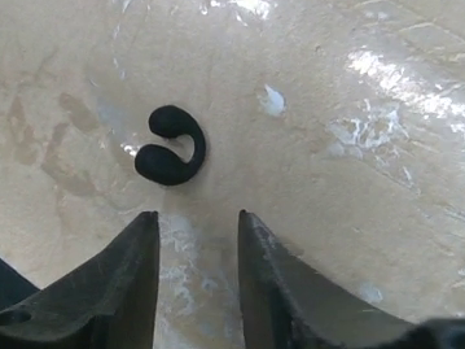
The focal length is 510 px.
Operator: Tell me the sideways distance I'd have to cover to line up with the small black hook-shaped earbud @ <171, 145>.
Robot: 0.9 centimetres to the left.
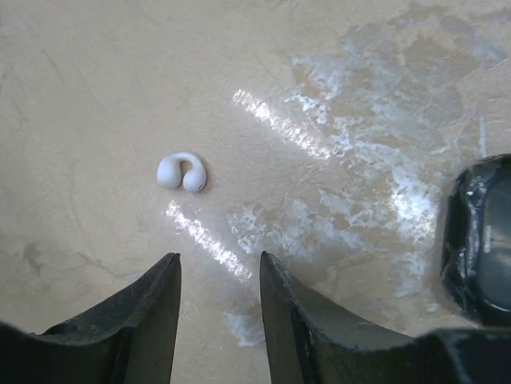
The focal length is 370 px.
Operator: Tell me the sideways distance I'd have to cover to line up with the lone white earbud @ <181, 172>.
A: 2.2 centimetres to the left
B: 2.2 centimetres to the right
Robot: A
